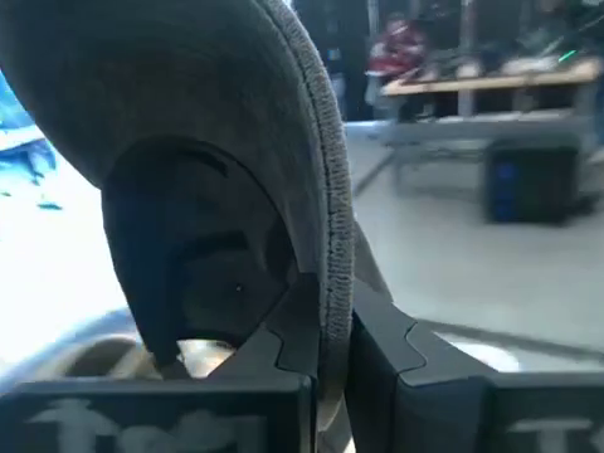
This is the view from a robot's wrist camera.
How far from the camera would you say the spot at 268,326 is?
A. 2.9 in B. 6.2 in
A
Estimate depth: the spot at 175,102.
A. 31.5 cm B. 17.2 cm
B
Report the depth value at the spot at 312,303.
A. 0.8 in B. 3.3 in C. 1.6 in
B
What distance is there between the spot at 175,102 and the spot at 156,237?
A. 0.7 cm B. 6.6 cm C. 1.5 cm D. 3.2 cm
B
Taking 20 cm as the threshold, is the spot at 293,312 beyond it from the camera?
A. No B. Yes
A
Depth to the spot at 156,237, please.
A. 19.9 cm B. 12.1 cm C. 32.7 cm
A
